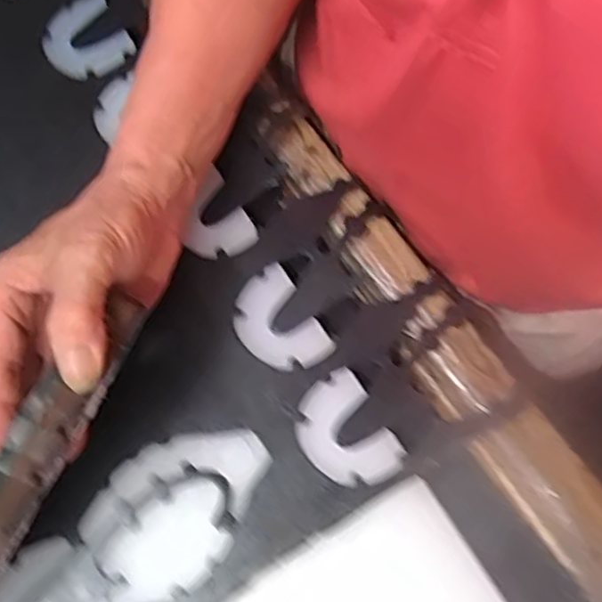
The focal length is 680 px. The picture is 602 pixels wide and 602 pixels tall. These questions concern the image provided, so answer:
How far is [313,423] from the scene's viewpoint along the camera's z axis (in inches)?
14.97

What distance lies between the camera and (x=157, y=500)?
0.364 meters

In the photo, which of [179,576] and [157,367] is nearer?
[179,576]

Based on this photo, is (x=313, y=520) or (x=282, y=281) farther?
(x=282, y=281)

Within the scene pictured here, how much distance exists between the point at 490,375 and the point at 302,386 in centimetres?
10.8

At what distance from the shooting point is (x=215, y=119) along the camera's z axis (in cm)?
38.5

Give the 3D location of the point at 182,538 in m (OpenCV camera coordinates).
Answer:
(-0.063, 0.127, 0.358)

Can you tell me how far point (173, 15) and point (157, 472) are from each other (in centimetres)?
25.3

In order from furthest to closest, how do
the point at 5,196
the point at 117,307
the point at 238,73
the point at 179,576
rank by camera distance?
the point at 5,196, the point at 238,73, the point at 179,576, the point at 117,307

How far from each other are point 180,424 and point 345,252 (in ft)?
0.462

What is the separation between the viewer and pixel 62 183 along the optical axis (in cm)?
43.7

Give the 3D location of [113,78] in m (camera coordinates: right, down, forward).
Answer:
(-0.123, -0.146, 0.447)

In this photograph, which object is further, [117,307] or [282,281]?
[282,281]

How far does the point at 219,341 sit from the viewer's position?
39.6cm

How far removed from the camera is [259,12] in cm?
39.4

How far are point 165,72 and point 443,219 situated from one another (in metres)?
0.173

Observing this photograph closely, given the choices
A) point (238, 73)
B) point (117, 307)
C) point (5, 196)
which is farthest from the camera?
point (5, 196)

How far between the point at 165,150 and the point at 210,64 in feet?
0.199

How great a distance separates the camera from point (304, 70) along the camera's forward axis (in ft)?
1.533

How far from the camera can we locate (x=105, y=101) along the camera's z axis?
443 mm

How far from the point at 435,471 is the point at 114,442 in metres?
0.177

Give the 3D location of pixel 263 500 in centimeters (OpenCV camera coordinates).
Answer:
(-2.1, 10.8, 36.5)

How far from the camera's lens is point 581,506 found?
1.220ft
